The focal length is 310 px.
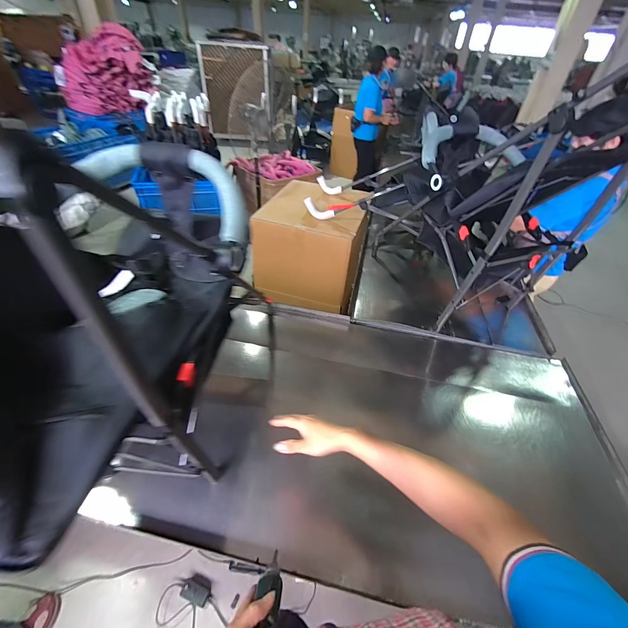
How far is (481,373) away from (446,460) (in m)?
0.308

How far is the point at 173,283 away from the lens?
0.753m

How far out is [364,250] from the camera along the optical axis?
1.546 metres

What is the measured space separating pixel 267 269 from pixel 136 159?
47.10 inches

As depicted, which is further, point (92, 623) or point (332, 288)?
point (332, 288)

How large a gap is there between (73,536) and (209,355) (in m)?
1.113

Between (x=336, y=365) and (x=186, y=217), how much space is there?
0.629m

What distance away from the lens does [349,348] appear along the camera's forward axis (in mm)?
1195

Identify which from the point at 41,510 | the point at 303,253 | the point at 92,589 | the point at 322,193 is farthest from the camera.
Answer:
the point at 322,193

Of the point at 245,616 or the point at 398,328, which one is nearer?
the point at 245,616

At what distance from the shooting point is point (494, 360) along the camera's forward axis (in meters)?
1.064

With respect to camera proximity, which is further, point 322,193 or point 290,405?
point 322,193

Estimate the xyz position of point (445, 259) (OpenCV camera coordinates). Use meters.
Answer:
(0.486, -0.207, 1.106)

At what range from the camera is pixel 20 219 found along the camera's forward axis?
228 millimetres

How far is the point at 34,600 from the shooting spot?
1.105 m

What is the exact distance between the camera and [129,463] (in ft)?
2.014

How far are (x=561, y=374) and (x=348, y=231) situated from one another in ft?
3.593

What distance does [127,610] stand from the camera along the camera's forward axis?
3.694ft

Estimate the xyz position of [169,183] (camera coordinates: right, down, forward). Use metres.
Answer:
(-0.338, -0.310, 0.712)

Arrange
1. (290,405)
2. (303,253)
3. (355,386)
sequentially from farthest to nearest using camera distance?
1. (303,253)
2. (355,386)
3. (290,405)

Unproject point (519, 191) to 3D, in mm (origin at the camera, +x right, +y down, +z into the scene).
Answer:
(522, -314, 745)

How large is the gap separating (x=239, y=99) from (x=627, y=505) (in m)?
2.681

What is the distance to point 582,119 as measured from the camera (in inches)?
43.31
